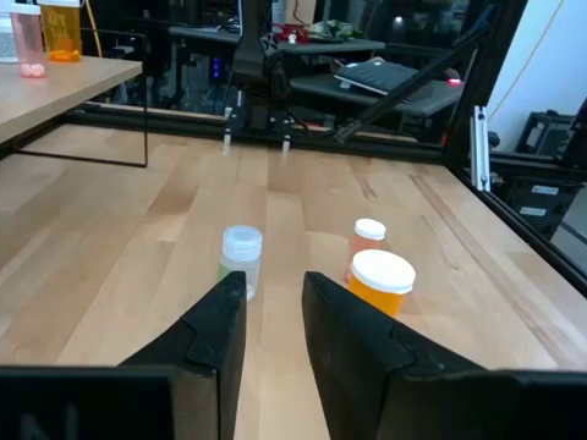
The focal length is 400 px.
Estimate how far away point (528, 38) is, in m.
1.920
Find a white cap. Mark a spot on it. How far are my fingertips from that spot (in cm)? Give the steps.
Where the fingertips would meet: at (275, 293), depth ≈ 11.0 cm
White cap: at (384, 270), depth ≈ 28.3 cm
Ahead = object depth - fingertip depth = 28.3 - 11.0 = 17.3 cm
Right of the fingertips ≈ 9.4 cm
Down from the fingertips ≈ 1.4 cm
Straight-line distance = √(ahead² + right² + down²) = √(17.3² + 9.4² + 1.4²) = 19.7 cm
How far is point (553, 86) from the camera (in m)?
2.020
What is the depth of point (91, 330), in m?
0.291
